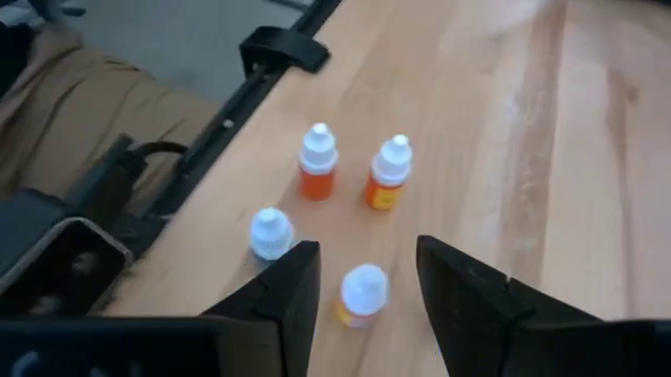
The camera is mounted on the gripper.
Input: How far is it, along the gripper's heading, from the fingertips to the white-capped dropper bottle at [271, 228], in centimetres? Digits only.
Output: 2.1
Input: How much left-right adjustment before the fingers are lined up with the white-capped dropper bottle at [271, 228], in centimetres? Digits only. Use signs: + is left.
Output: 3.6
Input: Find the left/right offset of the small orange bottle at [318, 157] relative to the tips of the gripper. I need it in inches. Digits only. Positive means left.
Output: 0.8
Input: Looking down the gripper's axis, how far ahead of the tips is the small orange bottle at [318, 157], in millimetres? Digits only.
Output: 57
